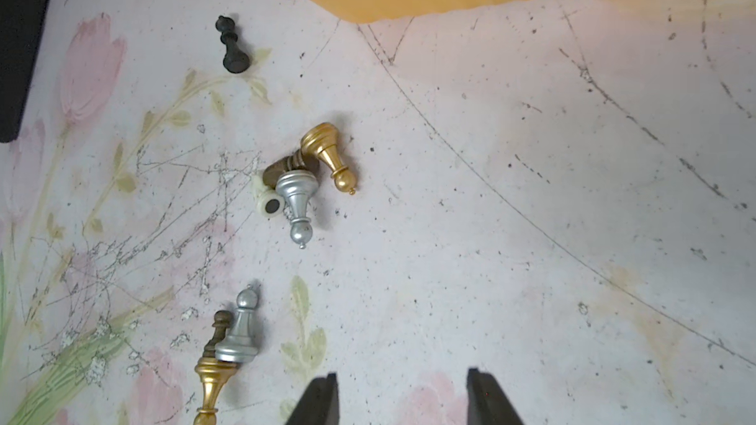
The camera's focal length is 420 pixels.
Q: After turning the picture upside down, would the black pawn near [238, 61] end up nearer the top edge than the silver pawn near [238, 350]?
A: no
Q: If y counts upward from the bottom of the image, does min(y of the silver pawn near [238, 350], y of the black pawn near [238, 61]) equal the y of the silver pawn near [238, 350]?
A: yes
